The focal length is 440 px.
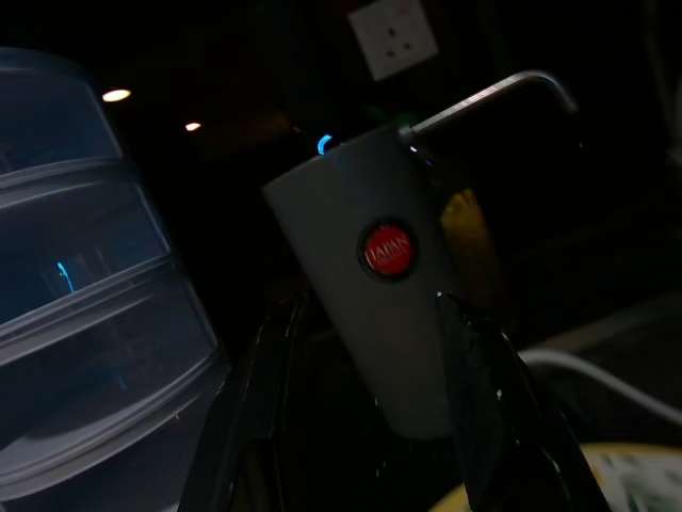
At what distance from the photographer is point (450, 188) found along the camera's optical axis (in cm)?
46.2

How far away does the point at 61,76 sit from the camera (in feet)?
1.23

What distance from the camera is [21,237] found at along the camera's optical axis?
0.35 m

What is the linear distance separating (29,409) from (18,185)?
0.627 ft

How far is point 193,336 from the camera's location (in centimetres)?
41.1

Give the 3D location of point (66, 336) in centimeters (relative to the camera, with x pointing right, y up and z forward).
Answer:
(-22.5, -6.4, 34.6)

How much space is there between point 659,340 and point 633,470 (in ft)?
0.76

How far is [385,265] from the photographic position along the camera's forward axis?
0.33 metres

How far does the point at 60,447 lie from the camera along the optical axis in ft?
1.17

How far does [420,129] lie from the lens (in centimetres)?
34.6

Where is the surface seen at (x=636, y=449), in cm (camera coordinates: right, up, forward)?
(15.2, -10.0, 22.3)

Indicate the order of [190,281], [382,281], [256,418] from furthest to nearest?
[190,281] → [382,281] → [256,418]

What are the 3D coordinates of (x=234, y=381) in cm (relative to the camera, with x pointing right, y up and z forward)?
(-1.8, -2.1, 7.3)

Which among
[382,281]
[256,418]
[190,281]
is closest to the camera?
[256,418]

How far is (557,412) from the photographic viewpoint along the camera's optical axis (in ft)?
0.23

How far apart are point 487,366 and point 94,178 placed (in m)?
0.40

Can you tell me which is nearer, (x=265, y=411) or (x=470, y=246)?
(x=265, y=411)

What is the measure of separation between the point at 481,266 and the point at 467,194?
7.9 cm

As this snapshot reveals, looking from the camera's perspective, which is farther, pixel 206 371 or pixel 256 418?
pixel 206 371

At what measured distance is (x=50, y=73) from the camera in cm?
36.7

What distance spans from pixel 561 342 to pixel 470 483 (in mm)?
402

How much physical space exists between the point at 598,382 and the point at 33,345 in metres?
0.47

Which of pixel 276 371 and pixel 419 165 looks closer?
pixel 276 371
